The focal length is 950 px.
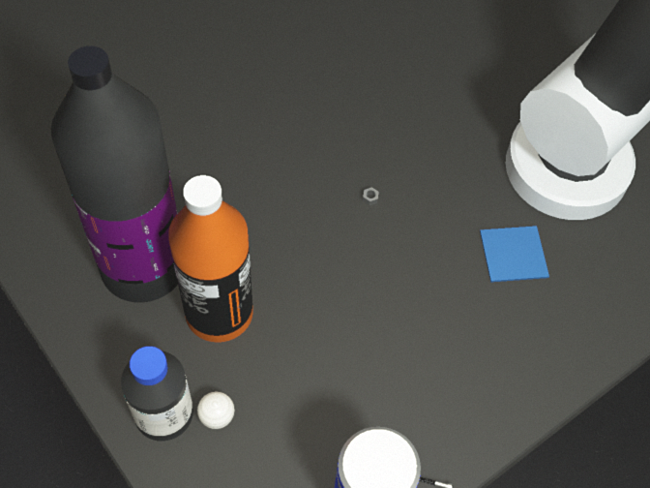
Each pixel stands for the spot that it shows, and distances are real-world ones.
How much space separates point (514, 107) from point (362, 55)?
19.0 cm

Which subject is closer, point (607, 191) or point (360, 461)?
point (360, 461)

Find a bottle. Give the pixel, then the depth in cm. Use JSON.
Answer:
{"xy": [212, 262], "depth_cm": 80.0}

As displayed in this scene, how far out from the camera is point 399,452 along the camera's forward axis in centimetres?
75.7

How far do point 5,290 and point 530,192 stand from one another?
1.818 ft

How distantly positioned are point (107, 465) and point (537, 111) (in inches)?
44.27

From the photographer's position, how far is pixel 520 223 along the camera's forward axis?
1016 millimetres

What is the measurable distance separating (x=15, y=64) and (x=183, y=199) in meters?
0.278

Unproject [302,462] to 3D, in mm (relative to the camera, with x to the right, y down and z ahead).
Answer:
(-21, 202, 875)

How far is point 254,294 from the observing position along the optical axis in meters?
0.961

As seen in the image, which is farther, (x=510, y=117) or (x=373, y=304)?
(x=510, y=117)

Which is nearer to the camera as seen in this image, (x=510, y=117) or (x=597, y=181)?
(x=597, y=181)

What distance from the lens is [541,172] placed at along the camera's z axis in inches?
39.66

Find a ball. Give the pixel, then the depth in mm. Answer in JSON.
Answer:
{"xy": [216, 410], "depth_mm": 863}

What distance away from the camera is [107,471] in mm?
1714

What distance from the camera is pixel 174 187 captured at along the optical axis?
1.024m

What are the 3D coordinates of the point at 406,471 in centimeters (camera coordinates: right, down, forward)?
(6.5, 18.0, 74.9)

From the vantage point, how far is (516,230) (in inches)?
39.64

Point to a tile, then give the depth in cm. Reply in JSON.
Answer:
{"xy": [514, 254], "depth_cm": 99.2}

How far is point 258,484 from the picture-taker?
863mm
